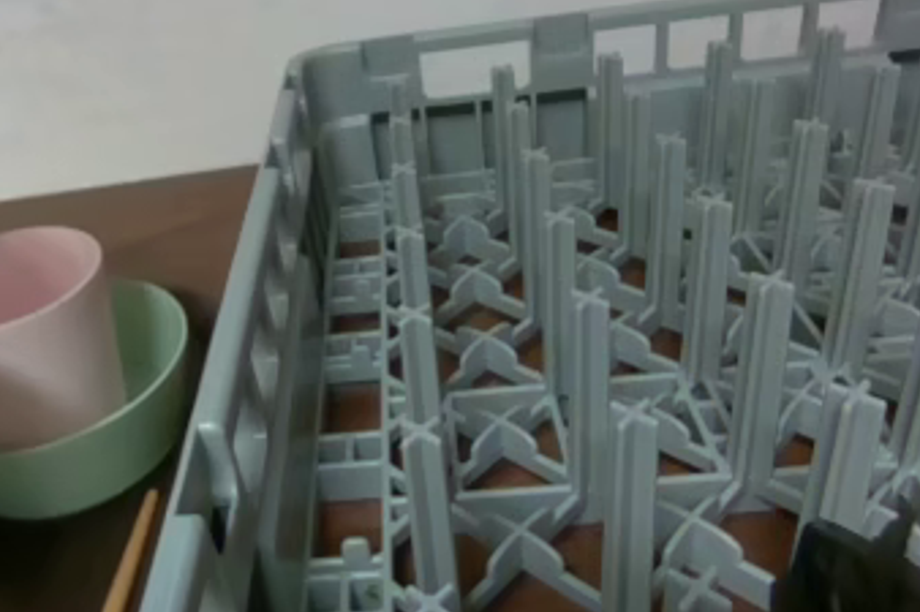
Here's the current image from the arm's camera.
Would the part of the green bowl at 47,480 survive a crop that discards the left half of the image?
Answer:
No.
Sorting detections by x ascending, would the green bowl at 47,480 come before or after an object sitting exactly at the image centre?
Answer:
Before.
